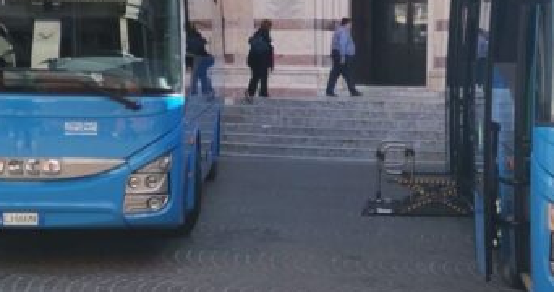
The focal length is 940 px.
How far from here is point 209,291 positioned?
757cm

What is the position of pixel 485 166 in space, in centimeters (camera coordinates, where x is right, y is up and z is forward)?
(161, -16, 718)

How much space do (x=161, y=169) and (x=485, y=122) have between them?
9.03ft

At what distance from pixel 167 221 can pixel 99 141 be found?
91 centimetres

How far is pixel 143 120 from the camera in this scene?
7.89 meters

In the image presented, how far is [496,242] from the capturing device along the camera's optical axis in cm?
668

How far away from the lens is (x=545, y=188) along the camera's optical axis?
548 centimetres

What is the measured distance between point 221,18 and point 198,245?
38.7 feet

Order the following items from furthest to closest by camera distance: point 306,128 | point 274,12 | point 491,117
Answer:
point 274,12
point 306,128
point 491,117

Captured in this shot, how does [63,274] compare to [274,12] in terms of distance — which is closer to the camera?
[63,274]

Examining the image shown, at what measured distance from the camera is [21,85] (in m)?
7.77

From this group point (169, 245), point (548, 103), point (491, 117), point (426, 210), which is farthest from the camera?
point (426, 210)

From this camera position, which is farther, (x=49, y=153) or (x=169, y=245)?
(x=169, y=245)

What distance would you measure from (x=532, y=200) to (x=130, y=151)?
3.55 m

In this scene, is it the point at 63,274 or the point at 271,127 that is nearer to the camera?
the point at 63,274

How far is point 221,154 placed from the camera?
17906mm

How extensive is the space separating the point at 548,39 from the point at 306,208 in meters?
6.51

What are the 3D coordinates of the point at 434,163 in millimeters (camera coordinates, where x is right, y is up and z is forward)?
(2771, -298, 16330)

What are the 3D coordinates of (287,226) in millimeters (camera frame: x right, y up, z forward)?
(120, -895, 10446)

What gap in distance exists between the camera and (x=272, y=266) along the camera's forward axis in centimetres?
844

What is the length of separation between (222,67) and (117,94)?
1335cm

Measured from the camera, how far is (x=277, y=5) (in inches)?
857

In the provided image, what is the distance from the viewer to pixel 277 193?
12870 mm
